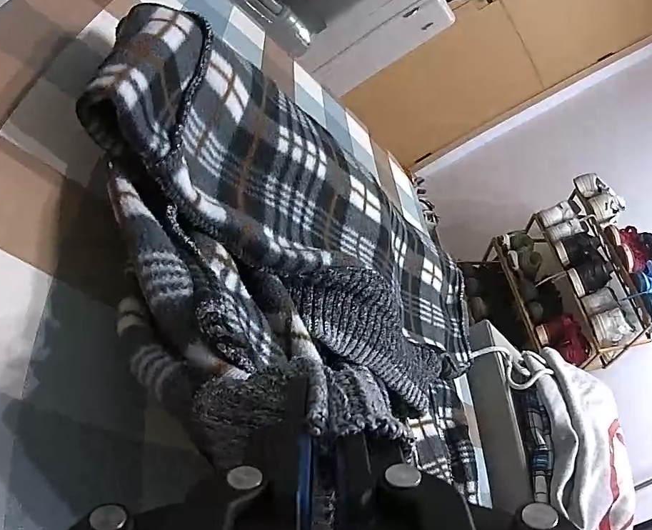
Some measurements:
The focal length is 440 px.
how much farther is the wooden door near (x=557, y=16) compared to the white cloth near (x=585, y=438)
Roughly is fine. Around 1.3 m, I think.
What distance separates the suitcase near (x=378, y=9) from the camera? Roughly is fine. That's 1.4 m.
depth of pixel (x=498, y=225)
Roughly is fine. 2.1 m from the camera.
